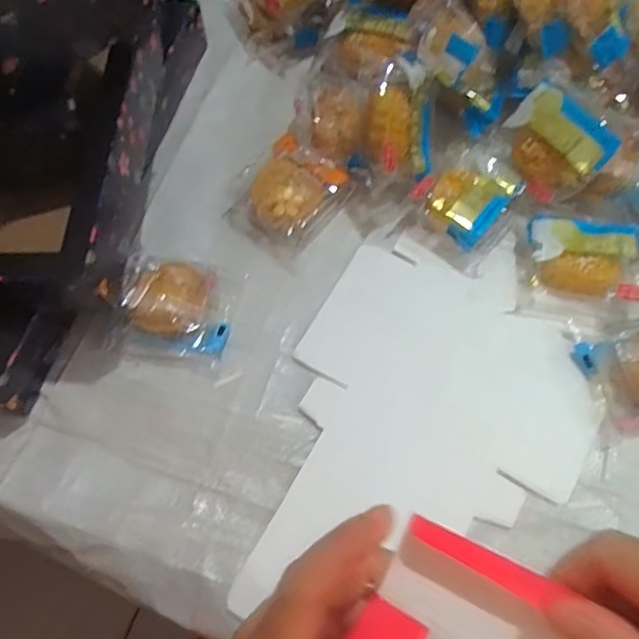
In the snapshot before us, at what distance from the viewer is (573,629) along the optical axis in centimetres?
20.9

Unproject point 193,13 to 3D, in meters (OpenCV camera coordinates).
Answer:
(-0.124, -0.300, 0.554)

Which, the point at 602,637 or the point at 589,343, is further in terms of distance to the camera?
the point at 589,343

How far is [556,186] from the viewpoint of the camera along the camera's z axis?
473mm

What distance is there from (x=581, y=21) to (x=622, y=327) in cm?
25.4

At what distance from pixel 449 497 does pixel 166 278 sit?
290 millimetres

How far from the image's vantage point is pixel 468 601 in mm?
241

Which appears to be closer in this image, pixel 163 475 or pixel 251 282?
pixel 163 475

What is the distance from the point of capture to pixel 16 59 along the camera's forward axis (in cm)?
36.2

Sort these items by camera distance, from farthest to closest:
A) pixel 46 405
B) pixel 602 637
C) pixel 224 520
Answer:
pixel 46 405, pixel 224 520, pixel 602 637

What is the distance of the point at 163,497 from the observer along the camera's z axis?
433mm

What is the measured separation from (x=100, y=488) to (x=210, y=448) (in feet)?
0.291

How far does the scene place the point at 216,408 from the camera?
46.7 cm

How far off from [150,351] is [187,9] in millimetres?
333

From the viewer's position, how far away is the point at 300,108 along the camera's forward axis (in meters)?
0.510

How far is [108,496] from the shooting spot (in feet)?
1.429

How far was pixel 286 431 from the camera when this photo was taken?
1.482ft

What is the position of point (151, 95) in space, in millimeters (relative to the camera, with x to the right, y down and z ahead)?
(-145, -194, 489)

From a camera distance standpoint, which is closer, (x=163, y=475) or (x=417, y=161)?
(x=163, y=475)

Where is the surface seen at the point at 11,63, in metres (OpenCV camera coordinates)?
(-0.198, -0.164, 0.363)

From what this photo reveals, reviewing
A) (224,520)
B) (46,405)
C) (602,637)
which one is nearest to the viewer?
(602,637)

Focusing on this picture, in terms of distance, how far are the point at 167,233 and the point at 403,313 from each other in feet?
0.725

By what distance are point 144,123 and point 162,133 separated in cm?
8.6
